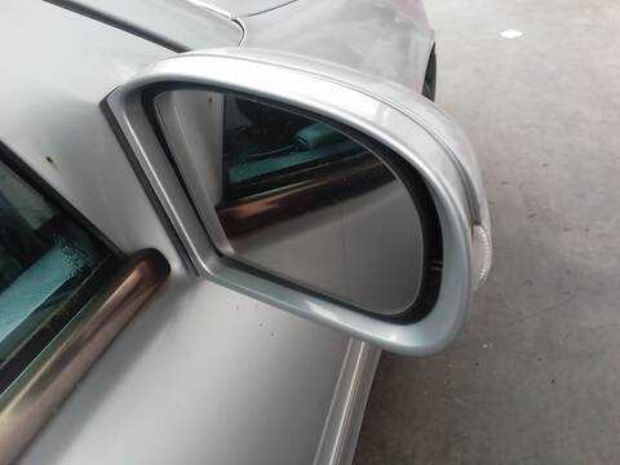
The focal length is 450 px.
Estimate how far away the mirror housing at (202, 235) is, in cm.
33.0
